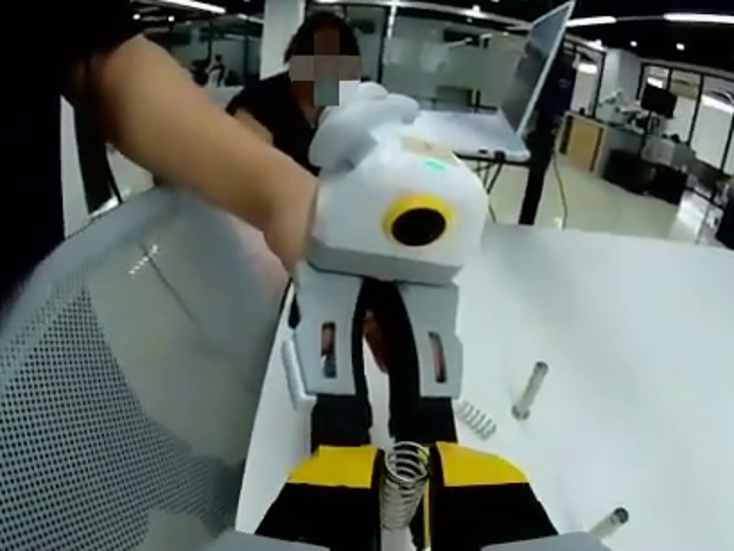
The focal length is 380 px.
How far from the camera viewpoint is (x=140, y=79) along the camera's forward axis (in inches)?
8.79

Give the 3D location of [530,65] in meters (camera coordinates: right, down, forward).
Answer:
(0.259, -0.345, 0.511)

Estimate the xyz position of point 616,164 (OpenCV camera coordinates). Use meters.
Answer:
(3.247, -1.494, 4.085)

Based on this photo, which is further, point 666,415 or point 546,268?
point 546,268

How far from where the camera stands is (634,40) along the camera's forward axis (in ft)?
13.535

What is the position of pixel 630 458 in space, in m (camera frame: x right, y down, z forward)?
(0.220, 0.156, 0.238)

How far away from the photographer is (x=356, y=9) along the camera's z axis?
4.716m

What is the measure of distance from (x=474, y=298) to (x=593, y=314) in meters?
0.159

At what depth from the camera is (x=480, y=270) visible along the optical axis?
501 mm

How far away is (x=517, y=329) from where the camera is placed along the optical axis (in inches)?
15.44

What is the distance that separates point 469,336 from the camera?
380mm

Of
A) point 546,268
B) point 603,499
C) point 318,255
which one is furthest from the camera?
point 546,268

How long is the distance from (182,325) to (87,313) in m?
0.086

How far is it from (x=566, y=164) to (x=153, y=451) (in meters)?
5.488

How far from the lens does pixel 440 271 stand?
17.7 cm

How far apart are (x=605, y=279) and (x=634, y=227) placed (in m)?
3.311

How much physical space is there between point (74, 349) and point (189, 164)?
0.141 metres

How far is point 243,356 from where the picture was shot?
1.068 feet

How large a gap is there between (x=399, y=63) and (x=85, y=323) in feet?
18.918

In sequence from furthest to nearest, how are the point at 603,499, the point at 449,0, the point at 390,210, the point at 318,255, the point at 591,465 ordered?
1. the point at 449,0
2. the point at 591,465
3. the point at 603,499
4. the point at 318,255
5. the point at 390,210

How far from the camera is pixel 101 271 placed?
205 millimetres

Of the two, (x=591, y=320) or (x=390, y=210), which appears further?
(x=591, y=320)

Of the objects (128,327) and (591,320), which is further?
(591,320)
